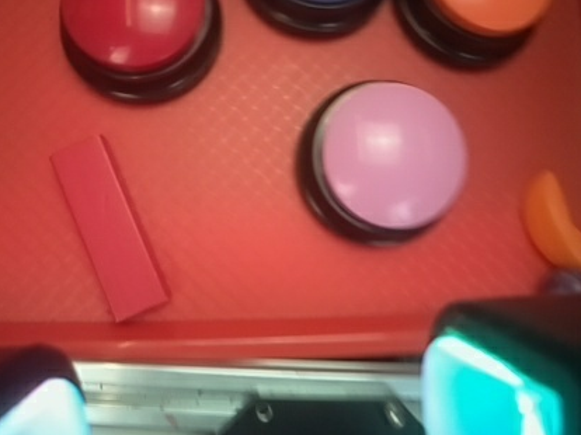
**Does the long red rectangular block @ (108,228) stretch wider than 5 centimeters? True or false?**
false

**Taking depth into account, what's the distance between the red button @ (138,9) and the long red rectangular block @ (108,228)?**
11.2 centimeters

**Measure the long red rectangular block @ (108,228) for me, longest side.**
9.6 centimeters

